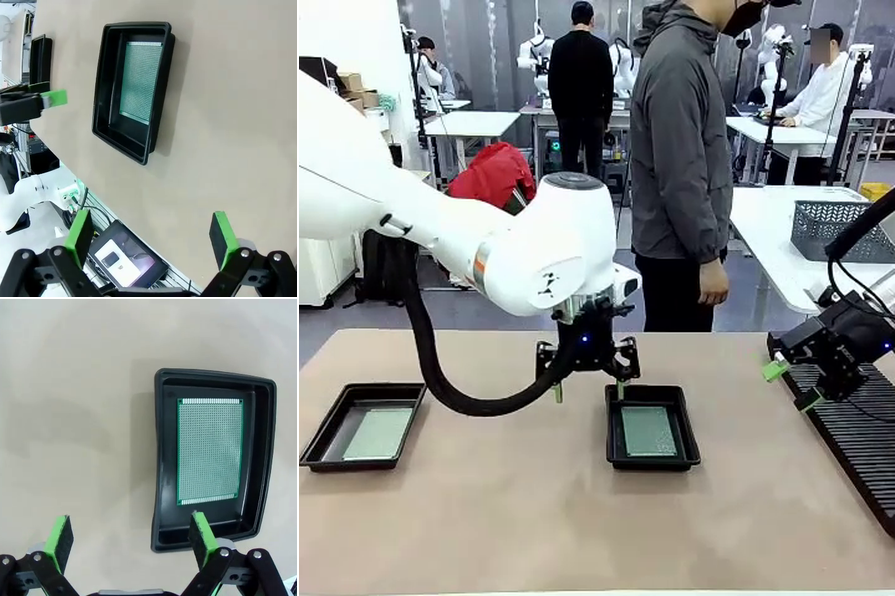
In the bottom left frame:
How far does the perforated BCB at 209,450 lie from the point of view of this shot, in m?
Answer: roughly 0.25 metres
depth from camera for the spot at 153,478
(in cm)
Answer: roughly 24 centimetres
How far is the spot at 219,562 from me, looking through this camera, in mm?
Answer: roughly 91 millimetres
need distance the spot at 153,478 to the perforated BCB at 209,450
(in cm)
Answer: roughly 7 centimetres
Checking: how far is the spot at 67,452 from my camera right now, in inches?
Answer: roughly 9 inches
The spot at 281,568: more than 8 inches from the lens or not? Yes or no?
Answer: yes
